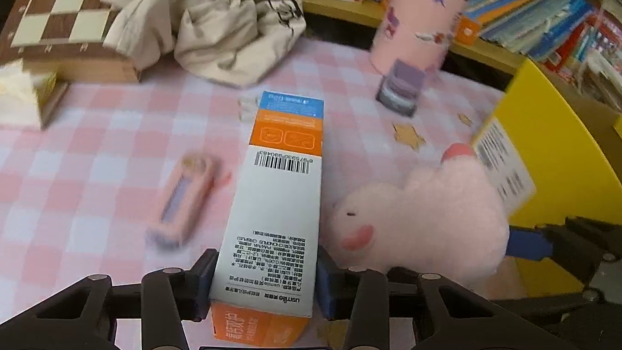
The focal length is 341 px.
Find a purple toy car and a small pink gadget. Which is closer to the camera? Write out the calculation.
Purple toy car: pixel (401, 87), depth ≈ 29.9 cm
Small pink gadget: pixel (185, 200), depth ≈ 19.8 cm
Comparison: 19.8 < 29.9
Closer: small pink gadget
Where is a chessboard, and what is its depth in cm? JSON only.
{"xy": [57, 9], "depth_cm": 23.7}
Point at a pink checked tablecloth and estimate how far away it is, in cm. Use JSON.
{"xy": [39, 187], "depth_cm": 19.8}
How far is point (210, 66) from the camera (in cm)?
29.6
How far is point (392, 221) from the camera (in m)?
0.16
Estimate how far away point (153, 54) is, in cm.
26.1
